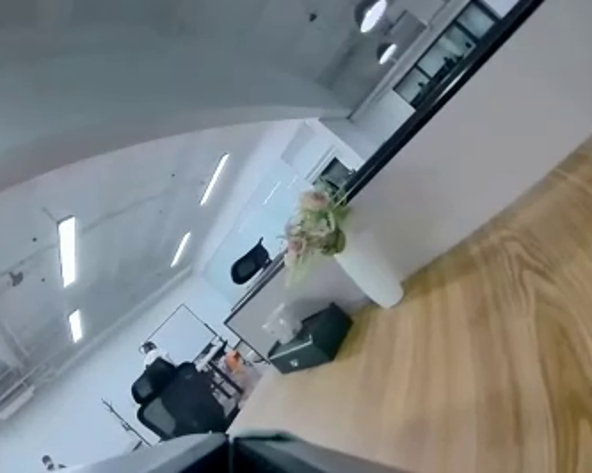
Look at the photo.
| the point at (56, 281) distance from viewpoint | 310 centimetres. |
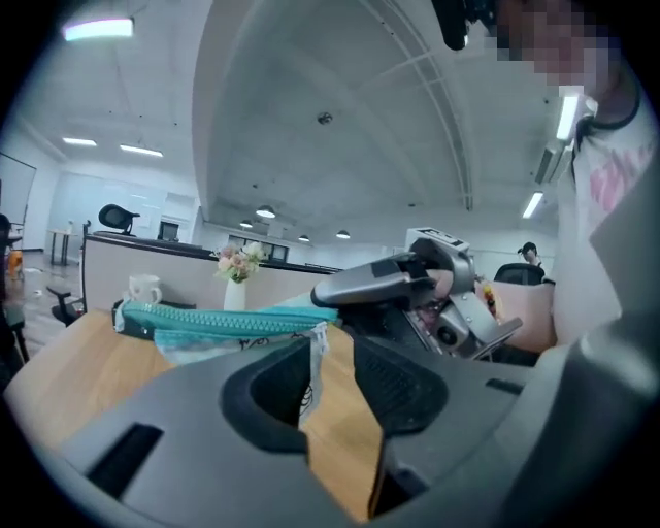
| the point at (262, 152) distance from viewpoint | 295 centimetres. |
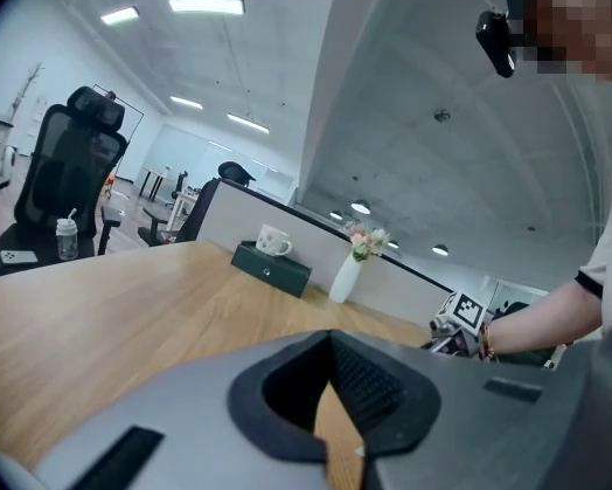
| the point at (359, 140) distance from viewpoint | 346 centimetres. |
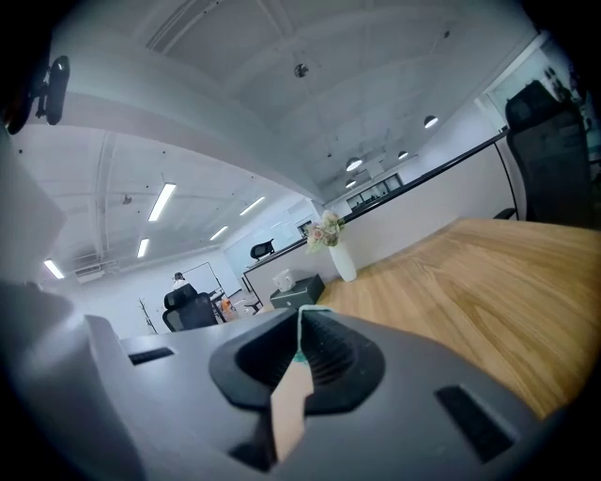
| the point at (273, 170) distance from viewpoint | 207 centimetres. |
